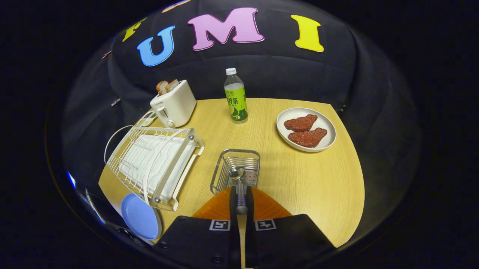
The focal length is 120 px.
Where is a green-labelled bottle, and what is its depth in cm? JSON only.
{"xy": [235, 97], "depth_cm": 35.3}
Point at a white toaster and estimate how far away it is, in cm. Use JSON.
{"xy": [174, 102], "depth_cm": 38.5}
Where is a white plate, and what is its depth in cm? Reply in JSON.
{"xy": [329, 130], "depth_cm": 33.9}
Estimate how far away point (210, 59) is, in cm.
47.6
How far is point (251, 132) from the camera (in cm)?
40.2
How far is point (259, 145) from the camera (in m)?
0.358
